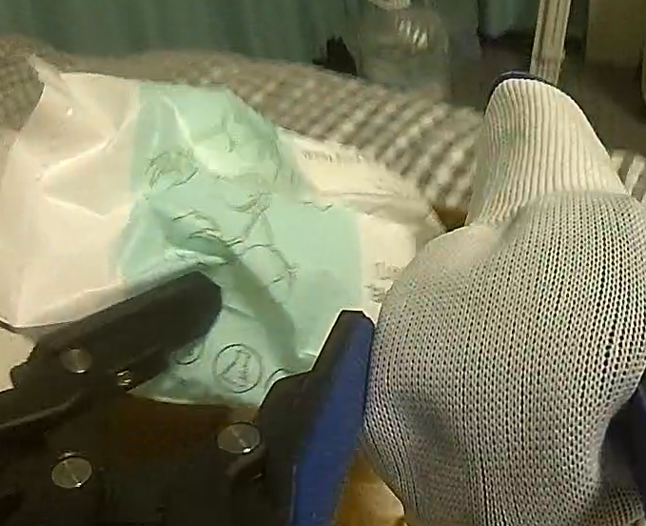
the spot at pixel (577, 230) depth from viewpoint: 9.3 cm.
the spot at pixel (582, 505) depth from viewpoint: 8.5 cm.
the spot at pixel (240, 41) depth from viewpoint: 165.8 cm.
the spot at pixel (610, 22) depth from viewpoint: 170.6 cm.
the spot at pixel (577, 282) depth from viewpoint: 8.8 cm.
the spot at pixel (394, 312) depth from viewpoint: 10.8 cm.
